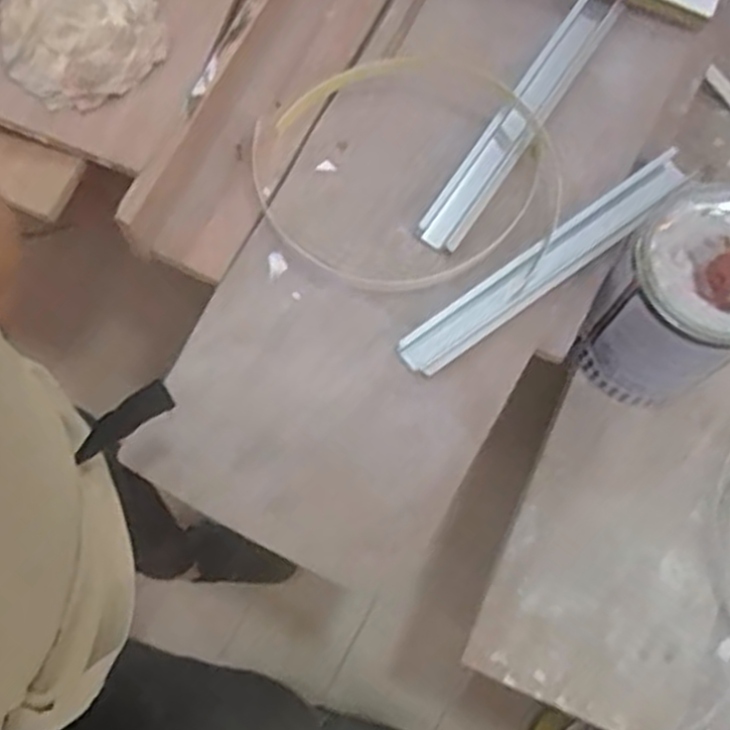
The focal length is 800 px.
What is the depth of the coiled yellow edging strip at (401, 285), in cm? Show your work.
Endpoints: (248, 174), (561, 176)
True size ≈ 31.8 cm
Size in pixels = √((561 − 248)² + (176 − 174)²) = 313 px
Distance = focal length × true size / size in pixels = 800 × 31.8 / 313 = 81.3 cm
